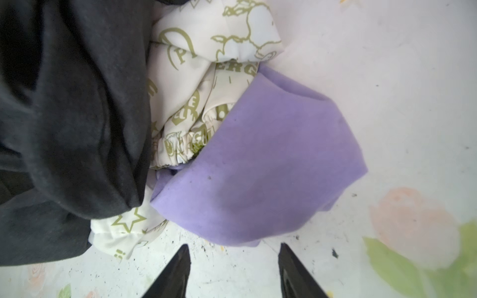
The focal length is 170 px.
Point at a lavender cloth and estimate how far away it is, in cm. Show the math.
Position in the image: (275, 167)
Endpoints: (216, 132), (314, 213)
Apparent size = sqrt((314 - 216)^2 + (213 - 132)^2) = 127 px
Real size: about 7.5 cm
Distance = focal length * real size / apparent size = 170 * 7.5 / 127 = 10.0 cm
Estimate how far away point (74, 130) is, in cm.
7.7
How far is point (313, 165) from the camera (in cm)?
9.3
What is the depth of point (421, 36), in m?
0.12
